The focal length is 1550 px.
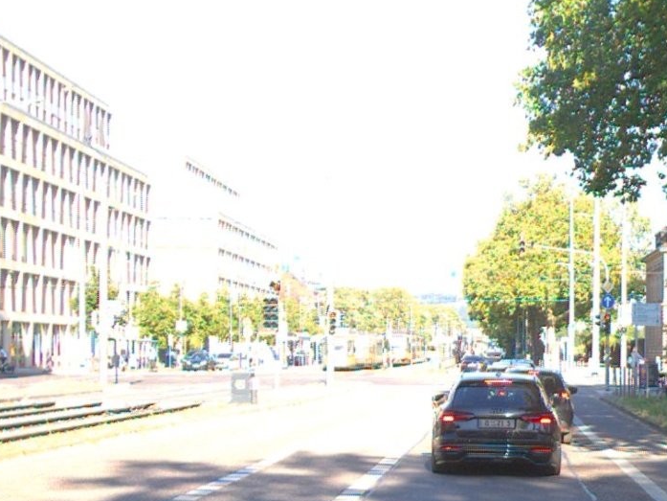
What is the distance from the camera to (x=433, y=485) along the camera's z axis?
2111cm

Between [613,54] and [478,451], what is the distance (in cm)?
1381

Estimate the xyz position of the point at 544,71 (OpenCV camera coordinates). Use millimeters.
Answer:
(4762, -3879, 35020)

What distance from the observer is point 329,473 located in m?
21.8

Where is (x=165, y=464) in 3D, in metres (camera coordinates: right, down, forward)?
(-2.45, 2.99, 23.18)

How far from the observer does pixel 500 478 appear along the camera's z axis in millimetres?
21242

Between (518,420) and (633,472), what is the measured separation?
7.24 ft

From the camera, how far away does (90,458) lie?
78.1 ft

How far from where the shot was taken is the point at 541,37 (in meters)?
40.3

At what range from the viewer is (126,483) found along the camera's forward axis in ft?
64.1

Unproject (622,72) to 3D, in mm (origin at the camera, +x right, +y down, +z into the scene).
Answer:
(6654, -3955, 35524)

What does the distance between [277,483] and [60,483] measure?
2.63 metres

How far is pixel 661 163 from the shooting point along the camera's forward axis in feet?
115

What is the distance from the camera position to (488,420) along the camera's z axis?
2163cm

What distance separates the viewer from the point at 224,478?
2064 centimetres
